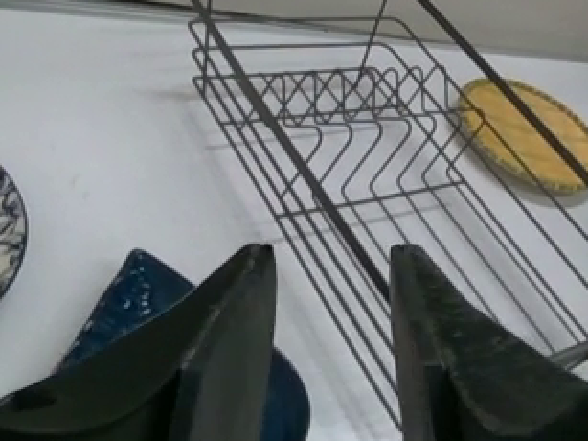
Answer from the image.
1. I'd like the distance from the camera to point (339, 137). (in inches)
28.0 in
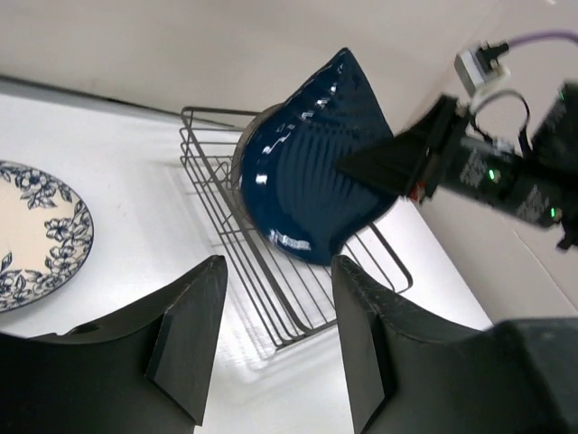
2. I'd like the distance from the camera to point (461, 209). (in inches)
35.6 in
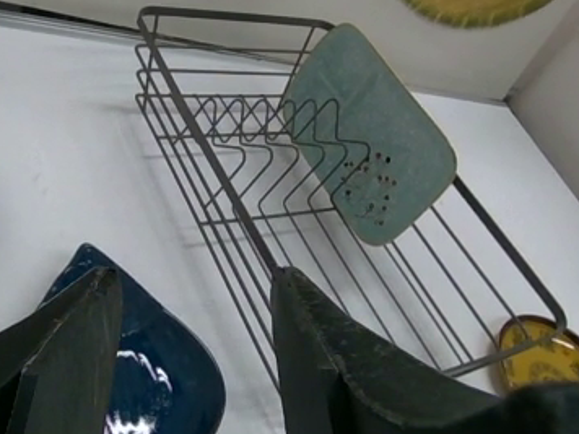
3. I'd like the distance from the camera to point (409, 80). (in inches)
39.0 in
